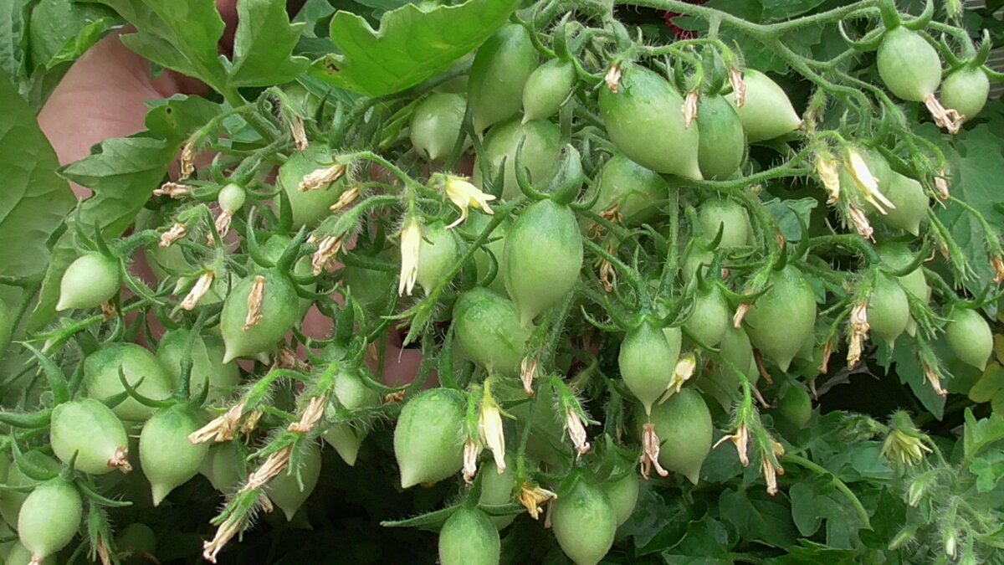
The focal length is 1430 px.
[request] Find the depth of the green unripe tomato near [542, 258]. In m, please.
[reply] 0.360 m
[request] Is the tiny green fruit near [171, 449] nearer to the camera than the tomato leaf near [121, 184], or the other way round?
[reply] the tiny green fruit
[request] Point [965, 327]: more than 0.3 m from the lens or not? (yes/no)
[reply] yes
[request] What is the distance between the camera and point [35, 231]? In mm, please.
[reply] 474 mm
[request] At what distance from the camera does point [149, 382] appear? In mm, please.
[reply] 397 mm
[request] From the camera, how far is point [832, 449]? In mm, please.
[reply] 523 mm
